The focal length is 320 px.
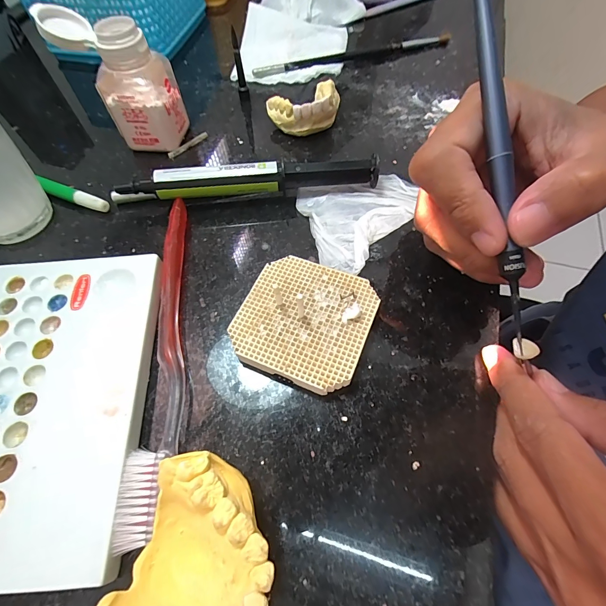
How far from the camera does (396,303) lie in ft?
0.591

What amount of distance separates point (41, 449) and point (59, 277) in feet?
0.312

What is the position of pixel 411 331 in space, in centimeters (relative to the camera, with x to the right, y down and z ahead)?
(5.7, 1.5, 17.1)

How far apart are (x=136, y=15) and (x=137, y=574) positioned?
39.1cm

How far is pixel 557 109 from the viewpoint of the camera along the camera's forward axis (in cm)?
14.1

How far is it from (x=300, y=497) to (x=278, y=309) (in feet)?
0.287

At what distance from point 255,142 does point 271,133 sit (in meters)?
0.017

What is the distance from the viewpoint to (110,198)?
22.2 centimetres

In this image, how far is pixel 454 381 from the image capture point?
0.156 metres

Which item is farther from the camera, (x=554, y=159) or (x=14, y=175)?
(x=14, y=175)

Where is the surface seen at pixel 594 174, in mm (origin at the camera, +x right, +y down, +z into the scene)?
(97, -42, 114)

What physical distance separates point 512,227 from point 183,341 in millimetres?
157

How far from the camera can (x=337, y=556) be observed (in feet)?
0.392

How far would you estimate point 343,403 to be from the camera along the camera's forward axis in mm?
152

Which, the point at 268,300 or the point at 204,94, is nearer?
the point at 268,300

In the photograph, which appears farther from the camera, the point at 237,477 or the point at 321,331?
the point at 321,331

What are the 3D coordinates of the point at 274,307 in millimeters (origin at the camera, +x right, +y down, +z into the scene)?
(-15, 3, 169)

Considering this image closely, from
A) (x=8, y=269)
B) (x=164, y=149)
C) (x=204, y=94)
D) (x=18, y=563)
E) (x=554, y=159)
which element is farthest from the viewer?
(x=204, y=94)

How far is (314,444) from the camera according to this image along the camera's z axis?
0.465 feet

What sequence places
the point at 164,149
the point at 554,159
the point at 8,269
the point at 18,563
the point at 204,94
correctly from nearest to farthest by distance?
the point at 18,563 < the point at 554,159 < the point at 8,269 < the point at 164,149 < the point at 204,94

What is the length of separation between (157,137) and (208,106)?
69 mm

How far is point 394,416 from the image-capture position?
14.8 centimetres

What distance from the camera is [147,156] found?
25.6cm
